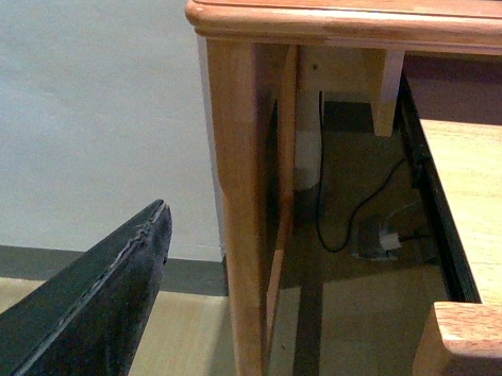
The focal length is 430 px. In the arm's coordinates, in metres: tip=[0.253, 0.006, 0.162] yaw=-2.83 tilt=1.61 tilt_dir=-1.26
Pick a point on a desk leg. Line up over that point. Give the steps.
Desk leg: at (245, 70)
Where the gripper would land: below the image
Gap right in the image ≈ -0.049 m
Gap up in the image ≈ 0.225 m
Image right, in the arm's axes = (cos(yaw), sin(yaw)) = (cos(-2.83), sin(-2.83)) = (-0.952, -0.307)
Image up, in the arm's axes = (-sin(yaw), cos(yaw)) = (0.307, -0.952)
Move = gap right × image right + gap up × image up = -0.049 × (-0.952, -0.307) + 0.225 × (0.307, -0.952) = (0.116, -0.199) m
Goal = tip + move = (0.253, 0.006) + (0.116, -0.199) = (0.369, -0.193) m
Length of the move = √(0.116² + (-0.199)²) = 0.230 m
Lined up before moving (within 0.02 m)? 0.230 ≥ 0.02, so no
